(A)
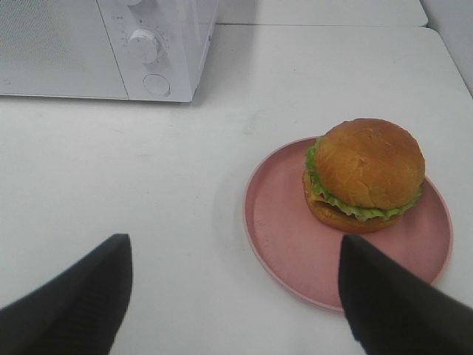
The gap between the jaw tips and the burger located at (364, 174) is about 24.2 cm.
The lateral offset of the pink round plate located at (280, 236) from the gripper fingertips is 5.3 cm to the right.
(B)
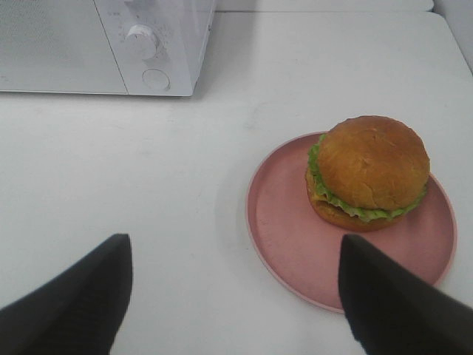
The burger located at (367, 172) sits 24.0 cm from the gripper's fingertips.
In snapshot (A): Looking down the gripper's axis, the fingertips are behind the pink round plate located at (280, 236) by 23.8 cm.
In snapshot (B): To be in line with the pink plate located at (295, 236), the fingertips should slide 6.8 cm to the right.
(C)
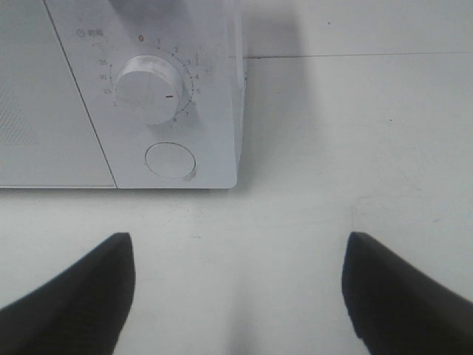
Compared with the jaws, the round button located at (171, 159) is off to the left.
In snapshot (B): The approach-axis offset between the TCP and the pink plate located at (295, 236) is 23.7 cm.
